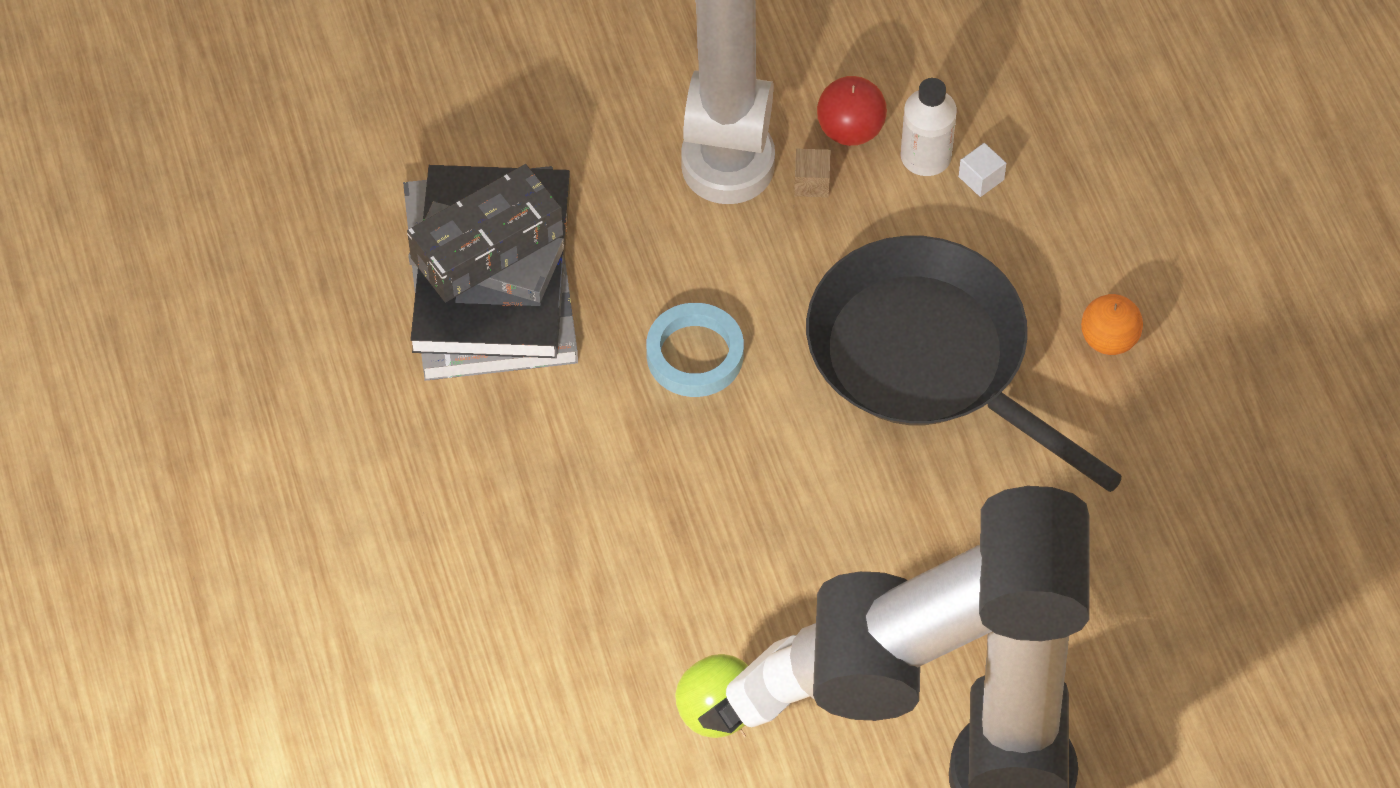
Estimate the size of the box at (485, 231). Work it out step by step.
Physical size ≈ 16.3 cm
Opposite edges: (420, 269), (551, 195)
Size in pixels = √((551 − 420)² + (269 − 195)²) = 150 px
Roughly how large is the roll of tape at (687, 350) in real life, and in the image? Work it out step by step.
Physical size ≈ 10.5 cm
Opposite edges: (646, 350), (743, 350)
Size in pixels = 743 − 646 = 97 px
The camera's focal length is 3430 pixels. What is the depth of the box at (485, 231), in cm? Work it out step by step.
Depth = focal length × physical size / size in pixels = 3430 × 16.3 / 150 = 372.7 cm
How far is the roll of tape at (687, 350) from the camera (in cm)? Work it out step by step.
Depth = focal length × physical size / size in pixels = 3430 × 10.5 / 97 = 371.3 cm
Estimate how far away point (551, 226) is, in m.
3.706
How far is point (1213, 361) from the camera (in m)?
3.738
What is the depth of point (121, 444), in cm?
368.5
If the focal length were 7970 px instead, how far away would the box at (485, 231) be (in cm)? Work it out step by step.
Depth = focal length × physical size / size in pixels = 7970 × 16.3 / 150 = 866.1 cm
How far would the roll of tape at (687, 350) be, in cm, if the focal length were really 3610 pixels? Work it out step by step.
Depth = focal length × physical size / size in pixels = 3610 × 10.5 / 97 = 390.8 cm
